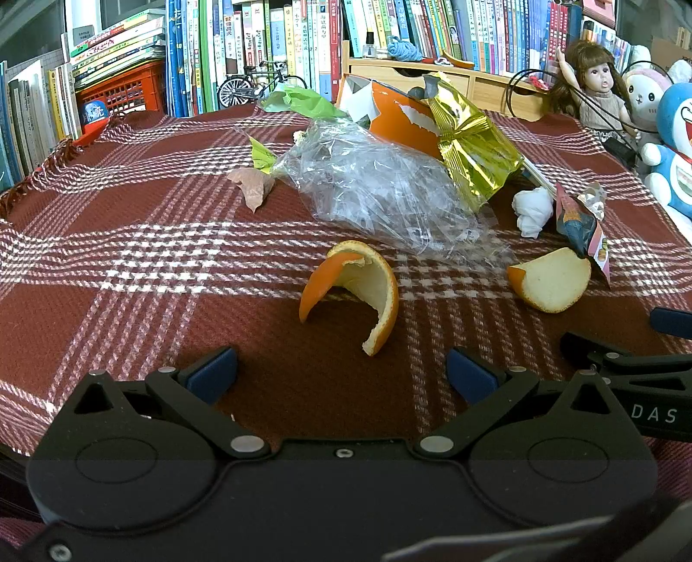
### What's the spatial distance between point <279, 149> and point <127, 393>? Report lengths in cm. Round it.
approx. 32 centimetres

### What's the range from the camera to point <334, 163>? Report lengths in cm. Round it.
approx. 19 centimetres

### What's the camera-distance offset of point <246, 59> beyond point <279, 149>? Report lengths in cm. Round it.
approx. 18 centimetres

### Give me the range from the camera to point <335, 209>. Report lengths in cm. Round it.
approx. 18 centimetres

### How far is point <335, 209> to point <128, 198>? Report lengths in cm. Round it.
approx. 24 centimetres

